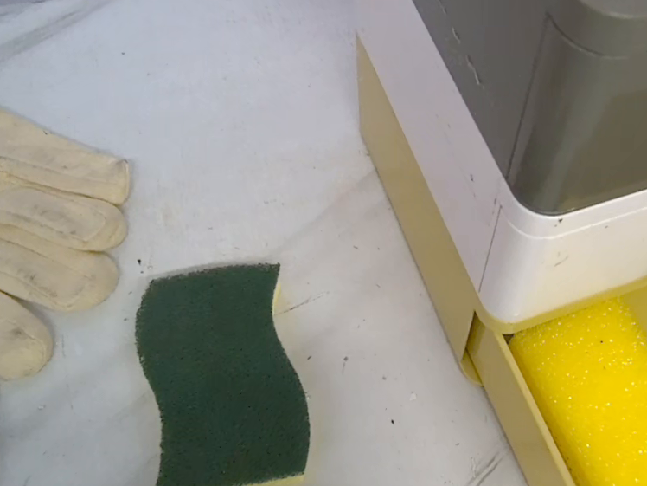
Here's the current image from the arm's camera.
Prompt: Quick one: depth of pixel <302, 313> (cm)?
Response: Pixel <302, 313> sits about 34.8 centimeters away.

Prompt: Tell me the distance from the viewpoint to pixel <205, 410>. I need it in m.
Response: Roughly 0.296 meters.

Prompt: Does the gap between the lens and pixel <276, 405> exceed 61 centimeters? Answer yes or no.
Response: no

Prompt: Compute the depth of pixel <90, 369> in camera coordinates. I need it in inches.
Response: Looks like 13.4 inches.

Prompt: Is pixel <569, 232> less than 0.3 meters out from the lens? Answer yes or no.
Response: yes

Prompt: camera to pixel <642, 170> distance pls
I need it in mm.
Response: Approximately 184 millimeters.

